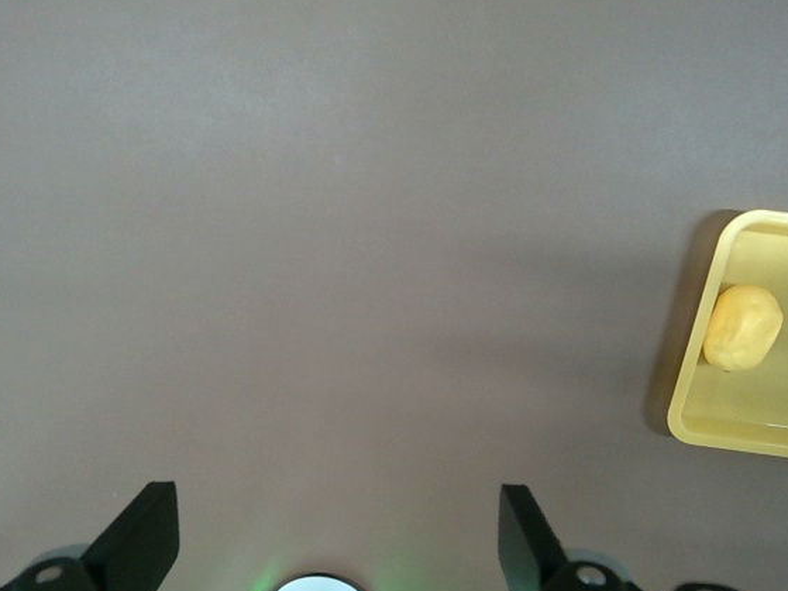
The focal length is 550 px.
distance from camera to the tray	60.4cm.
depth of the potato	54.2cm.
